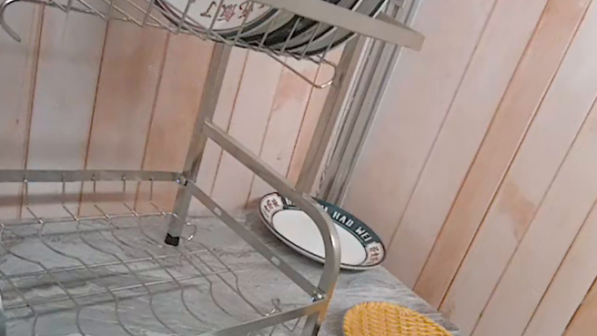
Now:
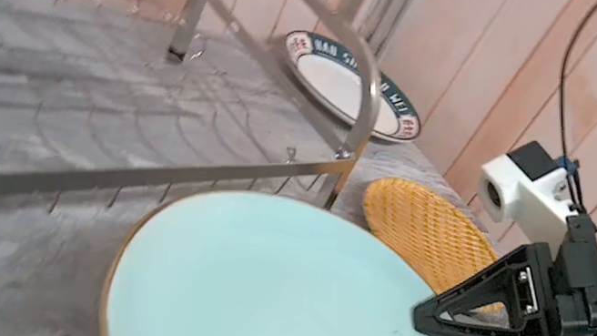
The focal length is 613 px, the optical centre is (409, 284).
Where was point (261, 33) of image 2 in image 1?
[238, 203]
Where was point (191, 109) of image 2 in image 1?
[190, 282]
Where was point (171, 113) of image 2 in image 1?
[175, 289]
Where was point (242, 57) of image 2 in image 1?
[225, 228]
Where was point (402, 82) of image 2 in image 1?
[364, 216]
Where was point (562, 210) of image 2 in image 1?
moved
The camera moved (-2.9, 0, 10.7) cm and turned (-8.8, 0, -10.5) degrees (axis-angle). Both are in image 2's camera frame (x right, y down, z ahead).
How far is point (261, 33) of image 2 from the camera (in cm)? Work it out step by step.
In image 1: (238, 203)
Lens distortion: small, but non-square pixels can throw off triangulation
Depth ≈ 77.1 cm
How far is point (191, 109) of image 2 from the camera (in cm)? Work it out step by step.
In image 1: (190, 282)
Lens distortion: small, but non-square pixels can throw off triangulation
Depth ≈ 55.7 cm
